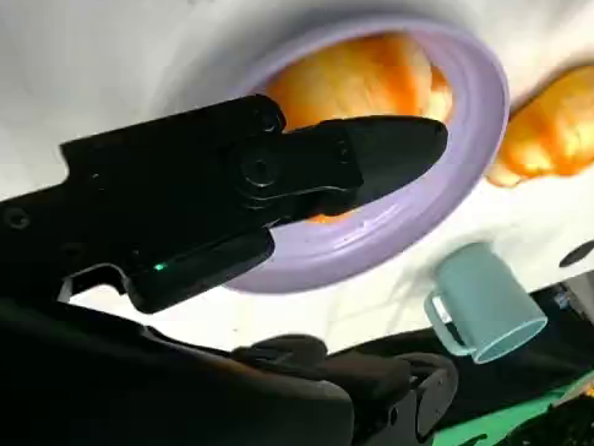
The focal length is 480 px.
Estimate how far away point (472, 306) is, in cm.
43.4
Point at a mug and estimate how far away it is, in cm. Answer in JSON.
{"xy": [495, 315], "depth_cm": 42.3}
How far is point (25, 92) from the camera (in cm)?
17.5
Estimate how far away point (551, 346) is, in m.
1.038
